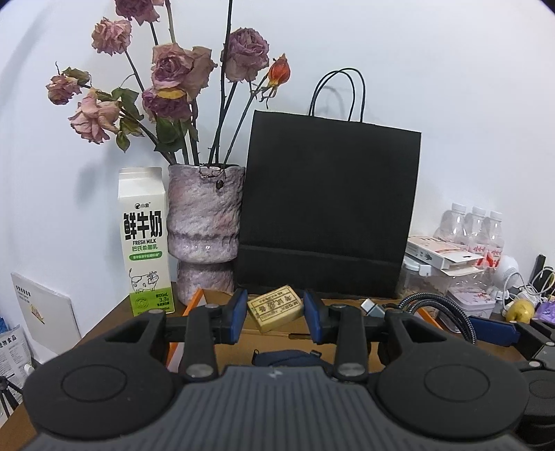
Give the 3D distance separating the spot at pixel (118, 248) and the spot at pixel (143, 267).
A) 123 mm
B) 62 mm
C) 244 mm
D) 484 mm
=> C)
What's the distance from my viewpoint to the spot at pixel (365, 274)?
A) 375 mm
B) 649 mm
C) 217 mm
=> A)
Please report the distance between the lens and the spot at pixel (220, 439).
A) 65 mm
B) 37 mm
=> B)
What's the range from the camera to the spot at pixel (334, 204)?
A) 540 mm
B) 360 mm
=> B)
